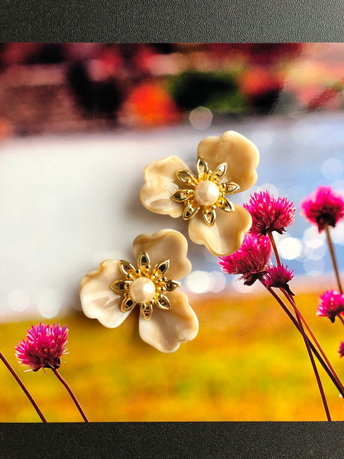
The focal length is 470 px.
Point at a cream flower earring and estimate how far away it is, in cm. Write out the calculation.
Pixel: (206, 191)
Edges: (176, 217), (251, 142)
Apparent span = √((251 − 176)² + (217 − 142)²) = 106 px
Real span ≈ 3.0 cm
Depth = focal length × real span ÷ apparent span = 470 × 3.0 ÷ 106 = 13.3 cm
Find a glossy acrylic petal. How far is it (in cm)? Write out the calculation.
Pixel: (103, 295)
Edges: (101, 263), (105, 326)
Apparent span = √((105 − 101)² + (326 − 263)²) = 63 px
Real span ≈ 1.8 cm
Depth = focal length × real span ÷ apparent span = 470 × 1.8 ÷ 63 = 13.4 cm
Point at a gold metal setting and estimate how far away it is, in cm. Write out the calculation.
Pixel: (152, 277)
Edges: (119, 267), (171, 305)
Apparent span = √((171 − 119)² + (305 − 267)²) = 64 px
Real span ≈ 1.8 cm
Depth = focal length × real span ÷ apparent span = 470 × 1.8 ÷ 64 = 13.2 cm
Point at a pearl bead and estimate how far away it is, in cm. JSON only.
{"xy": [142, 290], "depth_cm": 13.0}
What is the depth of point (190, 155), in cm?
14.1
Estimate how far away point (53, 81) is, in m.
0.142
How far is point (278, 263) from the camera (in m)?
0.137
